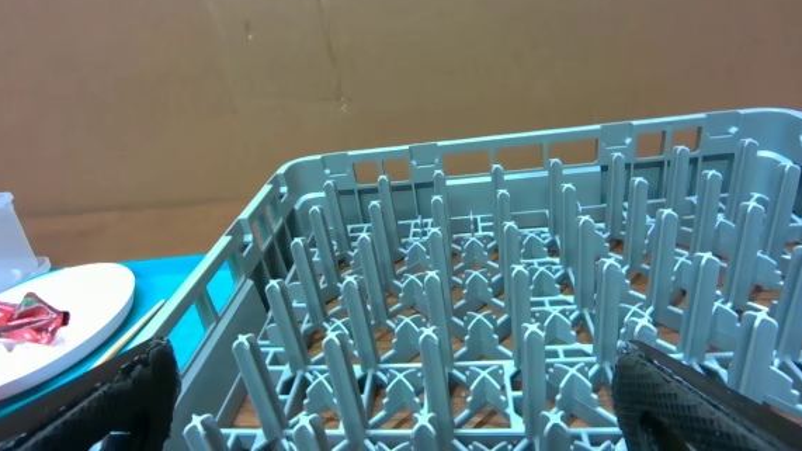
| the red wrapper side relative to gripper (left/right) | left |
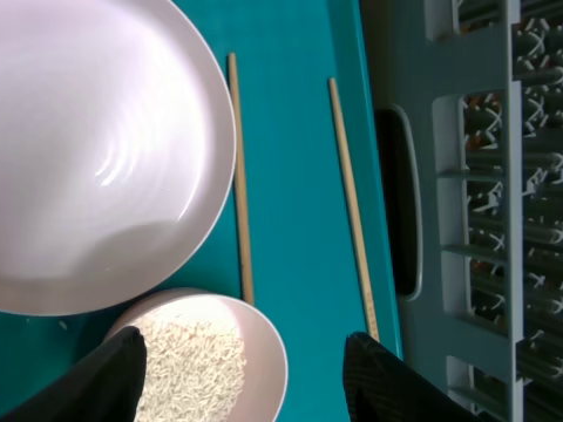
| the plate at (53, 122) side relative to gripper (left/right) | left |
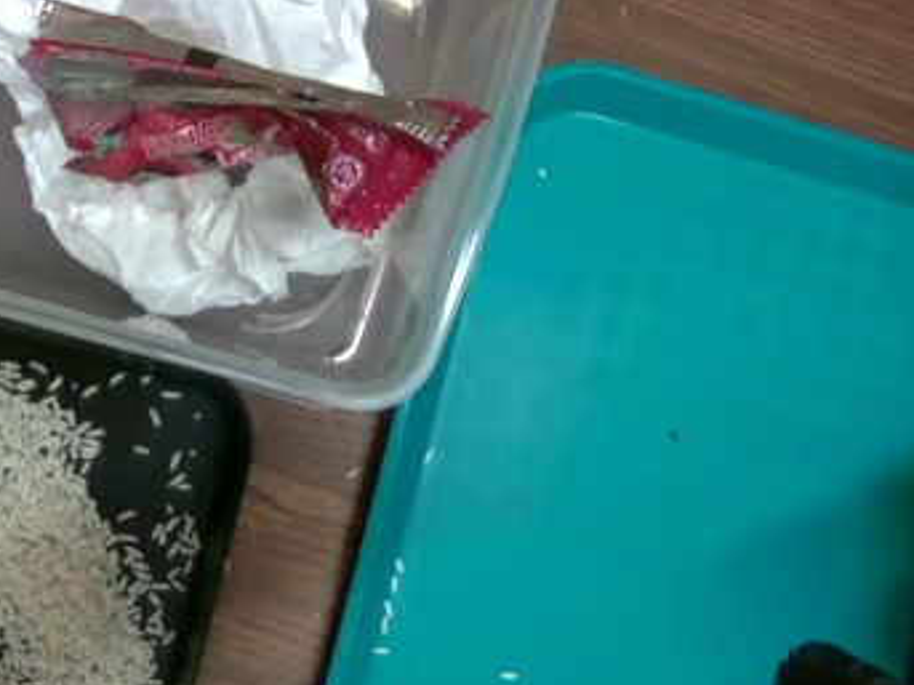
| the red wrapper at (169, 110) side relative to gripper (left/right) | left |
